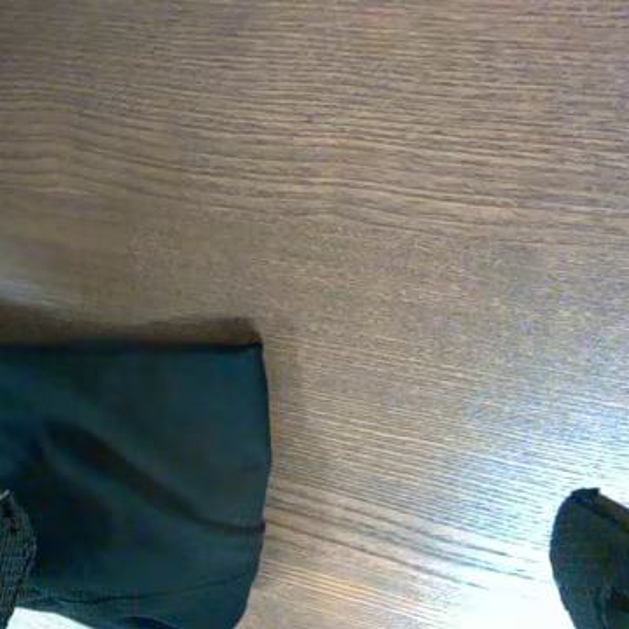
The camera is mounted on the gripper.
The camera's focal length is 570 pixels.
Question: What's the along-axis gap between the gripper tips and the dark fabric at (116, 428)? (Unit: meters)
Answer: 0.164 m

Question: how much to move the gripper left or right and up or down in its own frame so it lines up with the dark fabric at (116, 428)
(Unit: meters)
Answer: left: 0.088 m and down: 0.102 m

